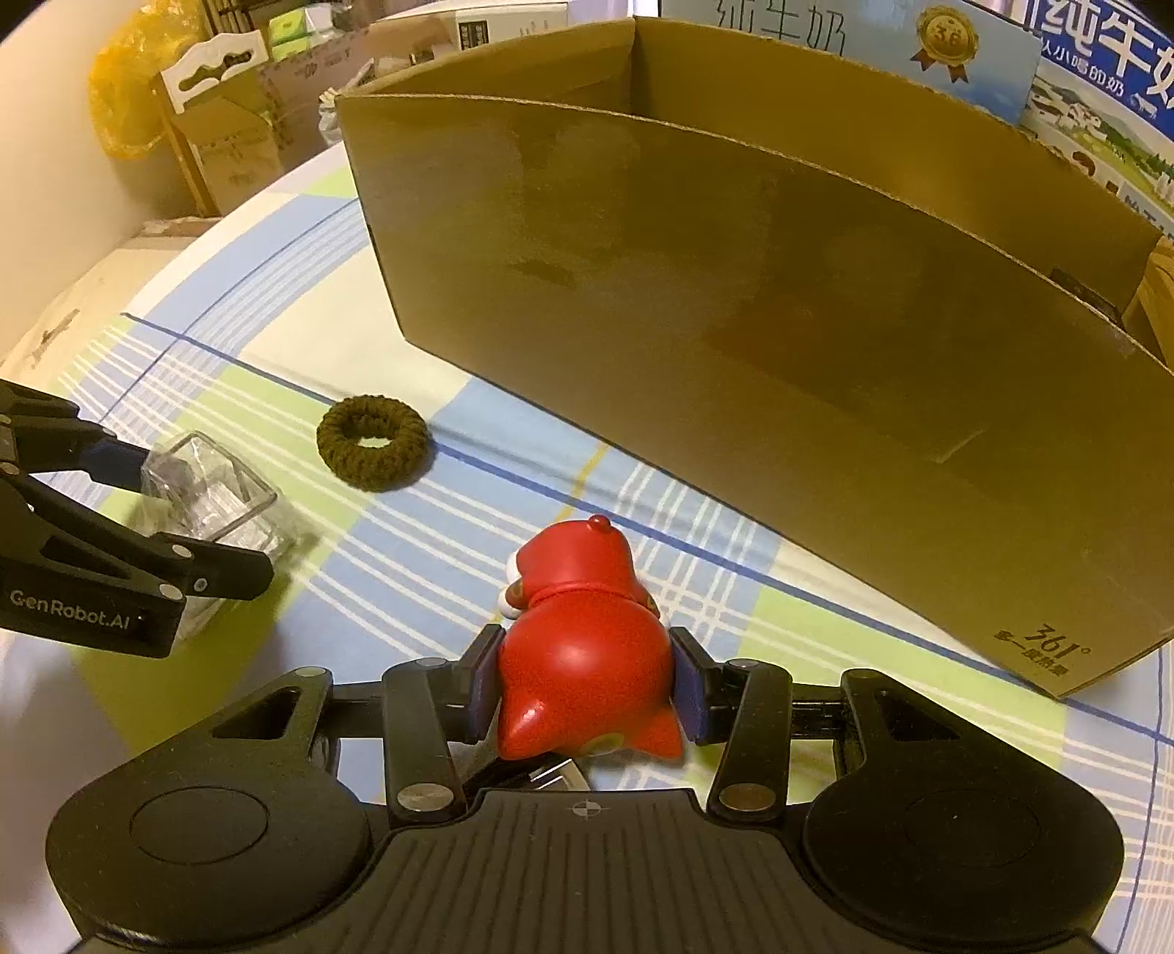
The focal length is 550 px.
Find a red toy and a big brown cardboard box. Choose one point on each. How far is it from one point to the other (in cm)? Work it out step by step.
Red toy: pixel (585, 664), depth ≈ 10.9 cm
Big brown cardboard box: pixel (808, 310), depth ≈ 11.3 cm
Difference across the image ≈ 9.3 cm
Depth difference = 11.3 - 10.9 = 0.4 cm
Total distance = √(difference across the image² + depth difference²) = √(9.3² + 0.4²) = 9.3 cm
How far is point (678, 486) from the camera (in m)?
0.199
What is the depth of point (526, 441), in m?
0.212
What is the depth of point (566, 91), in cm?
22.6
